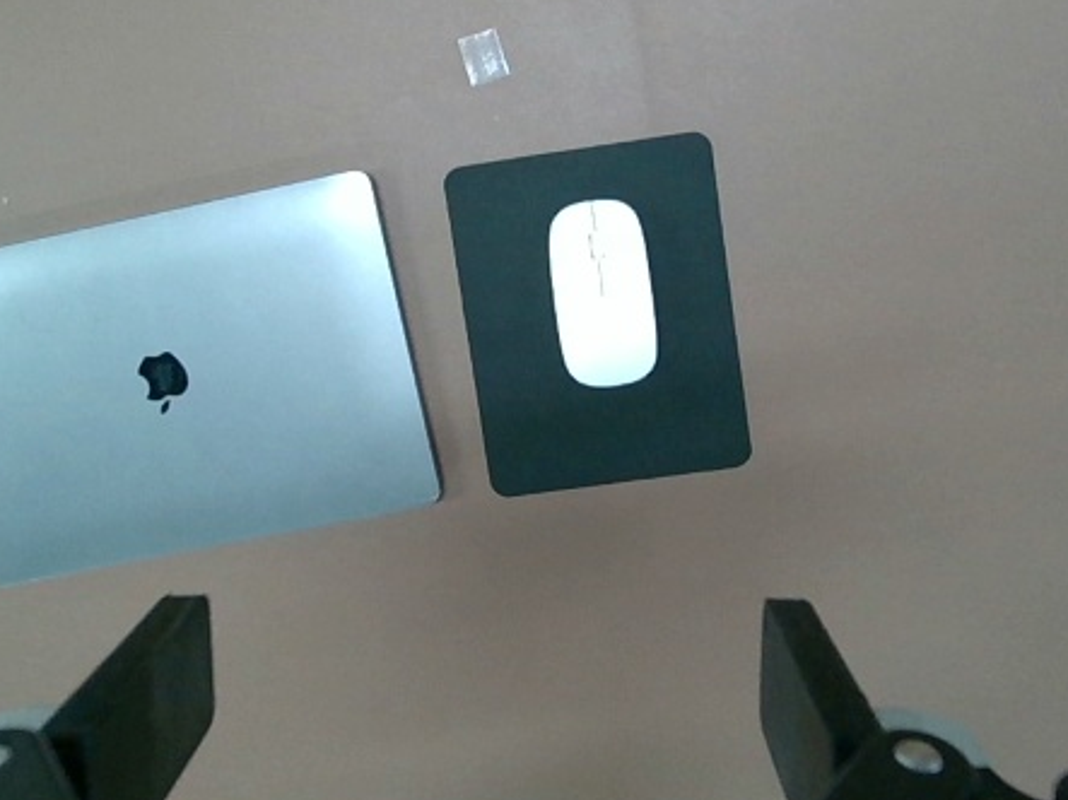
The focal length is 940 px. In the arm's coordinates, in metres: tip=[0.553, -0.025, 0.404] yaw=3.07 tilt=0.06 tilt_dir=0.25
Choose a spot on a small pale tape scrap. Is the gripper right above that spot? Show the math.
Small pale tape scrap: pixel (483, 56)
Where the gripper would land: (571, 298)
Gap right in the image ≈ -0.051 m
Gap up in the image ≈ 0.147 m
Image right, in the arm's axes = (cos(yaw), sin(yaw)) = (cos(3.07), sin(3.07)) = (-0.997, 0.072)
Image up, in the arm's axes = (-sin(yaw), cos(yaw)) = (-0.072, -0.997)
Move = gap right × image right + gap up × image up = -0.051 × (-0.997, 0.072) + 0.147 × (-0.072, -0.997) = (0.040, -0.150) m
Target = tip + move = (0.553, -0.025) + (0.040, -0.150) = (0.593, -0.175) m
Distance to move = √(0.040² + (-0.150)²) = 0.155 m
Lined up (within 0.02 m)? 0.155 ≥ 0.02, so no
